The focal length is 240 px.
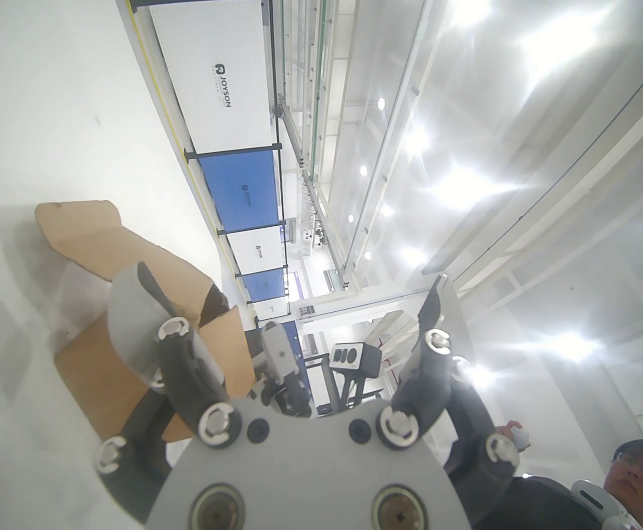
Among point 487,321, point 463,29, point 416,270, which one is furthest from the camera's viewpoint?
point 416,270

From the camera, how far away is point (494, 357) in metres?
5.090

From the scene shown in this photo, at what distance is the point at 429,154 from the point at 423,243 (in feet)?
6.339

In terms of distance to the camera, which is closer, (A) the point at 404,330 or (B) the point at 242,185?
(B) the point at 242,185

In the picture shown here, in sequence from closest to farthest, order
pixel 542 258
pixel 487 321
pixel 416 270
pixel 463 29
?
pixel 463 29
pixel 542 258
pixel 487 321
pixel 416 270

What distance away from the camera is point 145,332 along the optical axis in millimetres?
81

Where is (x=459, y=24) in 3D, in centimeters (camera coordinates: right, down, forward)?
(219.6, -357.9, 325.3)

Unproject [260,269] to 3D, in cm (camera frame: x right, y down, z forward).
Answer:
(-104.9, 10.9, 487.1)

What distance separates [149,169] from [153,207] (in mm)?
53

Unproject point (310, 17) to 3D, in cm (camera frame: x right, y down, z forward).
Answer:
(-4.9, -489.4, 447.5)

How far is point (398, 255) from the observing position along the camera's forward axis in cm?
618.0

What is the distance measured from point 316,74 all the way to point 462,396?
6.439 meters

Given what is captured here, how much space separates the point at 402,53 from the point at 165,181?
515.6cm

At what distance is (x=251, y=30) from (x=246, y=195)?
1865mm

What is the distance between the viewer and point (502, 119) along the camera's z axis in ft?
11.802

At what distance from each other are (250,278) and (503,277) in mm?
5252

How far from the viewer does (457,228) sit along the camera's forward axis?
4.888 m

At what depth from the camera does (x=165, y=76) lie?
2202 millimetres

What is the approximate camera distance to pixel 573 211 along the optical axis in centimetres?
365.8

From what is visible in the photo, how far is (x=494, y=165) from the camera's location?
158.63 inches

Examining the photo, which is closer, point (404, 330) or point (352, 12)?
point (352, 12)

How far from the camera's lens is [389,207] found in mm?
5660
